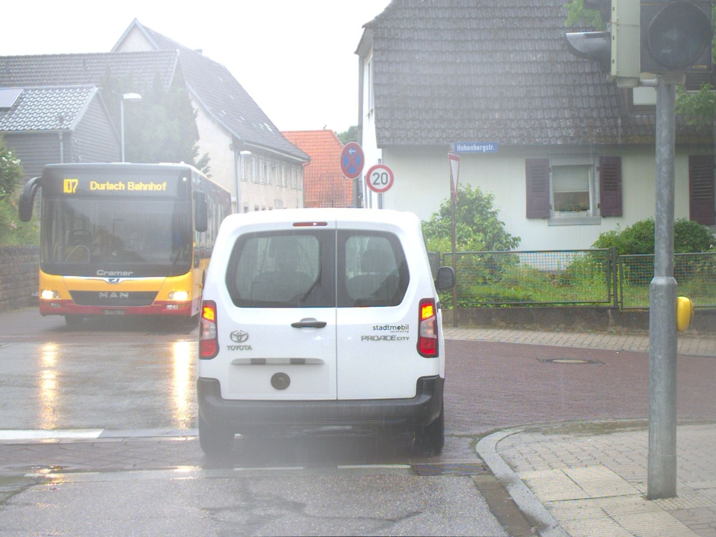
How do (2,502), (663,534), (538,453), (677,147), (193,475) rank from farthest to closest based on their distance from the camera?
(677,147) → (538,453) → (193,475) → (2,502) → (663,534)

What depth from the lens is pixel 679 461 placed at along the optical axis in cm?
1033

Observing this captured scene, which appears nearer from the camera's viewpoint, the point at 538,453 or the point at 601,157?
the point at 538,453

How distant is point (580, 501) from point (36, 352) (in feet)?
38.1

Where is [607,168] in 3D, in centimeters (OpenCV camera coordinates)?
(532, -213, 3270)

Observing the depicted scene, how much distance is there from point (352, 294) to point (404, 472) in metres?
1.25

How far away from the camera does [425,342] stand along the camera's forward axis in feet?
34.5

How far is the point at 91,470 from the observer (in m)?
10.5

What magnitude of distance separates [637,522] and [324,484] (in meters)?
2.45

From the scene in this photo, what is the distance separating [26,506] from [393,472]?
2.53 meters

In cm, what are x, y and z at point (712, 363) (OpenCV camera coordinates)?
(446, 119, 1925)

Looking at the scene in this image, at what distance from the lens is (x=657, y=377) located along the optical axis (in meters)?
17.3

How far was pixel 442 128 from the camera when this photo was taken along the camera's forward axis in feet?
106

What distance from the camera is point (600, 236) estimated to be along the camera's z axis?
107ft

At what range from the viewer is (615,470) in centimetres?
1019

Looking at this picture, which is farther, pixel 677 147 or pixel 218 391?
pixel 677 147

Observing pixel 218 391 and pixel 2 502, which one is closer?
pixel 2 502

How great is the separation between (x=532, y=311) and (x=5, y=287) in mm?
13455

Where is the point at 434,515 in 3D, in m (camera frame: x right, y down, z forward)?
(0.43, 1.38, 8.66)

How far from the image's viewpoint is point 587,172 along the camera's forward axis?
1296 inches

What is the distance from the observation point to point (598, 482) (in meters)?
9.67

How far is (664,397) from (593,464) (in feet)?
17.1

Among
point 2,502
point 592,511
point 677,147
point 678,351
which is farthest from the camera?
point 677,147
